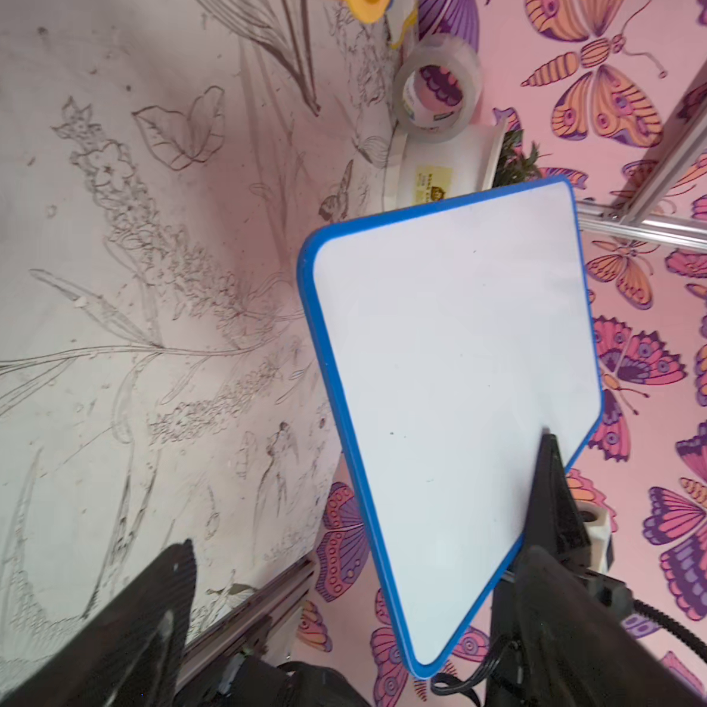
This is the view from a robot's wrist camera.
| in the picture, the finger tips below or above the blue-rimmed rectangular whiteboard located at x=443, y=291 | below |
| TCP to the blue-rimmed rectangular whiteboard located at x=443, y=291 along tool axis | 14.1 cm |
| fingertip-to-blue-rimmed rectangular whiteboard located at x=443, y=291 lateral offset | right: 4.5 cm |
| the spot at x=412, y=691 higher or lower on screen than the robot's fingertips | lower |
